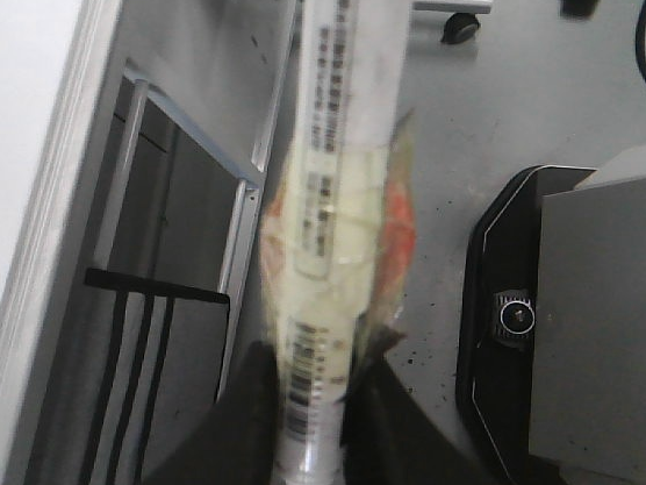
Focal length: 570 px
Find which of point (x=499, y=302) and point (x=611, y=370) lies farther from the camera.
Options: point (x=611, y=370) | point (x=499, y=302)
point (x=499, y=302)

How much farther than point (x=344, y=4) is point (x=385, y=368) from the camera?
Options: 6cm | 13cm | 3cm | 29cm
3cm

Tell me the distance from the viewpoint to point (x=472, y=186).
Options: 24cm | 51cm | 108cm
108cm

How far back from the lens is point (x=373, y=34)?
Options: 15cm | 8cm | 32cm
8cm

